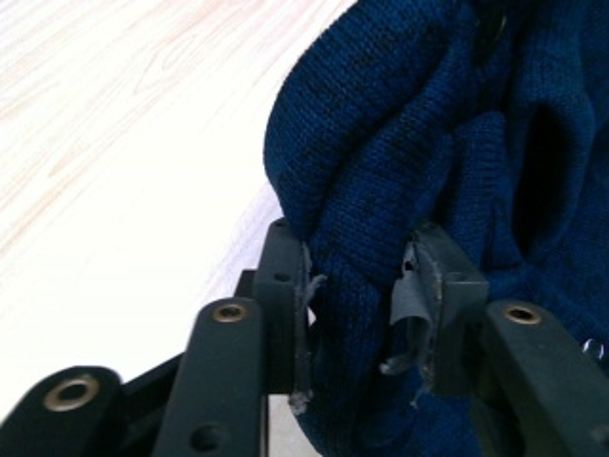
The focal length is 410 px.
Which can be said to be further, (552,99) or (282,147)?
(552,99)

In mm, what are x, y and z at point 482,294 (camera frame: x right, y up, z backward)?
(32, -12, -73)

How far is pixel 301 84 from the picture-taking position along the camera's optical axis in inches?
3.37

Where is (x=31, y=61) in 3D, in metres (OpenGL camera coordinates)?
(-0.189, 0.116, -0.291)

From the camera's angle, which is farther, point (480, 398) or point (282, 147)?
point (282, 147)

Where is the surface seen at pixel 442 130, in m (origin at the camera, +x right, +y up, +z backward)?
(0.029, 0.021, -0.087)

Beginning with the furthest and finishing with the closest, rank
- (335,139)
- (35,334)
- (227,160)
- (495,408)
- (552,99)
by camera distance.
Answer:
(227,160), (35,334), (552,99), (335,139), (495,408)

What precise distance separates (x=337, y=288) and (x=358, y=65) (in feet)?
0.152

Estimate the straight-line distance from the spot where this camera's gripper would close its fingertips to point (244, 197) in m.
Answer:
0.128

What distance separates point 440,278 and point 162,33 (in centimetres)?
29.6

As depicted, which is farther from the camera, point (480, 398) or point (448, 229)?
point (448, 229)

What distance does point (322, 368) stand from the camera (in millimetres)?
95

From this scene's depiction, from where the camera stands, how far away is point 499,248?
0.119 meters

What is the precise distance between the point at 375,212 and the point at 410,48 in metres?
0.036

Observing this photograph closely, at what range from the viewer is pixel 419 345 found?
0.082 m

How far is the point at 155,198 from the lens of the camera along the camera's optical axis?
0.763 ft

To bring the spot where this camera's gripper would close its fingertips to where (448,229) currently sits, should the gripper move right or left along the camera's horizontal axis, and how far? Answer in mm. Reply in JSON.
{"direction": "right", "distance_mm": 22}

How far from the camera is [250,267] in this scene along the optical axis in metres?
0.211

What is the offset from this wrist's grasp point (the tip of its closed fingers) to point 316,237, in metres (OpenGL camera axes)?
(-0.010, 0.006, 0.019)

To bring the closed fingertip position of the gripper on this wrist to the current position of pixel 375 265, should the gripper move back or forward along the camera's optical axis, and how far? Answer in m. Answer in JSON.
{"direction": "back", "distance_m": 0.024}

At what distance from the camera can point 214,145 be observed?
0.813 feet

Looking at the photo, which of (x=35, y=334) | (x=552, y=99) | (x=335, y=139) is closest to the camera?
(x=335, y=139)

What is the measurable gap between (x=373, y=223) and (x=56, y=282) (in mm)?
190

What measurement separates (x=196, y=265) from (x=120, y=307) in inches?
1.62

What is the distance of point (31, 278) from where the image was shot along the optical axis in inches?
8.45

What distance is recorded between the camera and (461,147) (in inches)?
3.62
